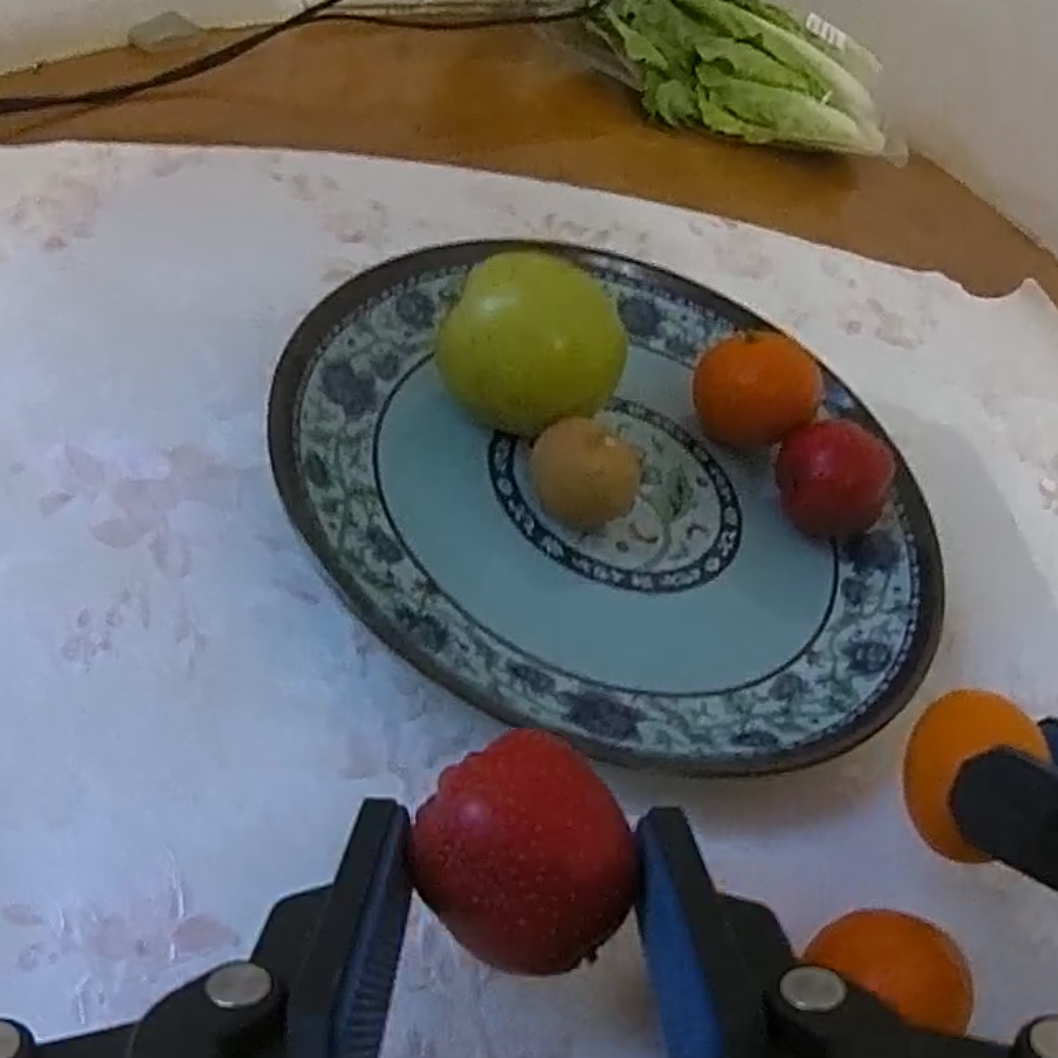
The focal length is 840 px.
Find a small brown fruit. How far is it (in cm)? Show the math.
Location: (585, 472)
Edges: (535, 440), (629, 508)
Apparent size = √((629 − 535)² + (508 − 440)²) = 116 px
True size ≈ 2.6 cm
Distance from the camera = focal length × true size / apparent size = 840 × 2.6 / 116 = 18.8 cm
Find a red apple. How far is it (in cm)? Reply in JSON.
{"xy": [524, 855], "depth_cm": 10.2}
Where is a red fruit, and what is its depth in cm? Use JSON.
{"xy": [835, 478], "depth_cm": 19.7}
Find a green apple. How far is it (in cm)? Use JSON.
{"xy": [531, 341], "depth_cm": 18.0}
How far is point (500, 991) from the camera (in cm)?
13.5
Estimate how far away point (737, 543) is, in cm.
20.7
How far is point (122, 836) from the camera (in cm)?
13.2
